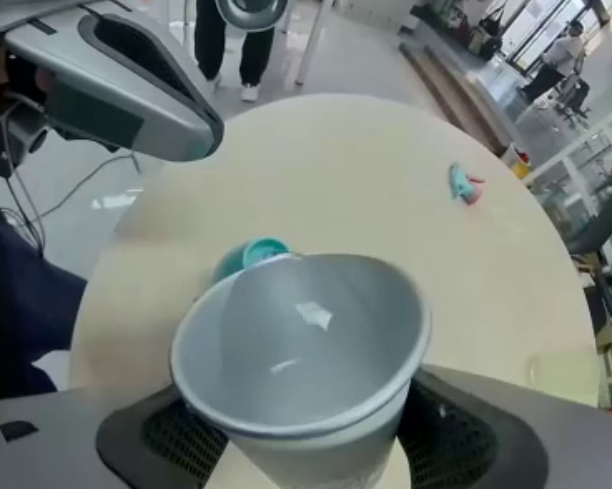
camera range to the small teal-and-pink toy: 38.3 centimetres.
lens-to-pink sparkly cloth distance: Not in the image.
